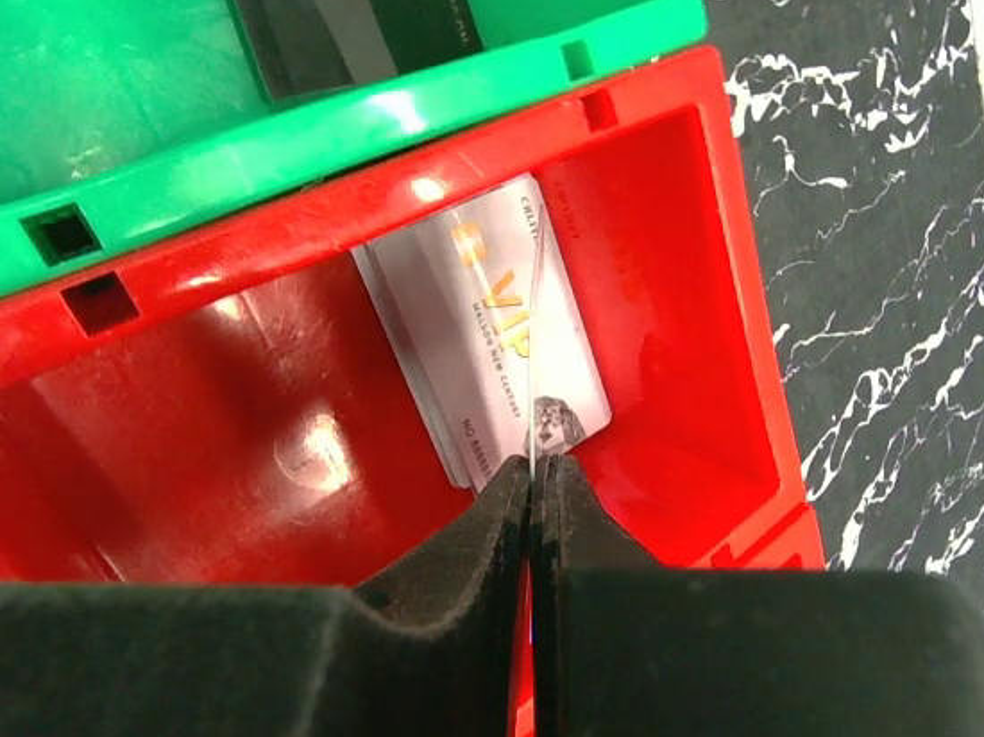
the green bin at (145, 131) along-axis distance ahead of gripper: 65 mm
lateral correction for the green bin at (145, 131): left 88 mm
